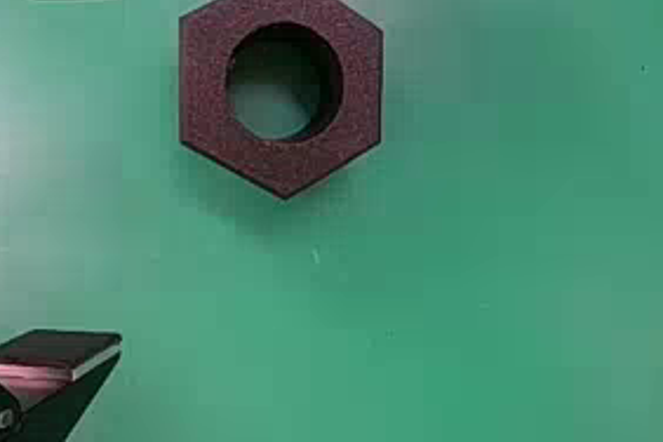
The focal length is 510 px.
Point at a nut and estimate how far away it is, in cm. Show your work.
Pixel: (278, 5)
Edges: (182, 83), (382, 83)
Span in the image = 382 − 182 = 200 px
Physical span ≈ 8.4 cm
Depth = focal length × physical span / span in the image = 510 × 8.4 / 200 = 21.4 cm
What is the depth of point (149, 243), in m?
0.26
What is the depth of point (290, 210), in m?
0.27
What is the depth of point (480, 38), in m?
0.29
